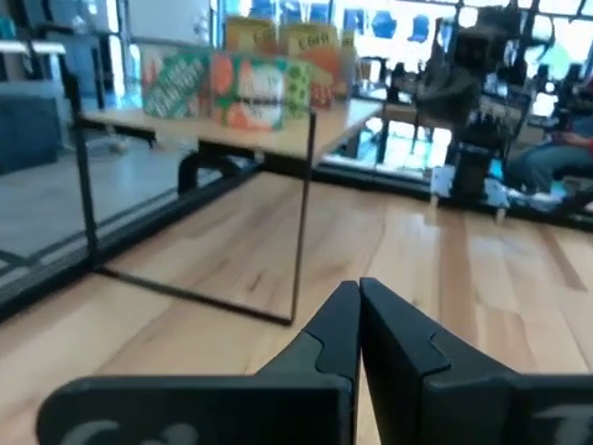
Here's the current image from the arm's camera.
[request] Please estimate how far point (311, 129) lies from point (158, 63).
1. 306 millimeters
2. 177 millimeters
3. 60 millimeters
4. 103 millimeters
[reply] 2.
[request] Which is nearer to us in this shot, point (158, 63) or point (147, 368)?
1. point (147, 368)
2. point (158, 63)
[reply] 1.
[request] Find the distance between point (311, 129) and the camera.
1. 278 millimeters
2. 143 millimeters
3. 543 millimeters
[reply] 1.
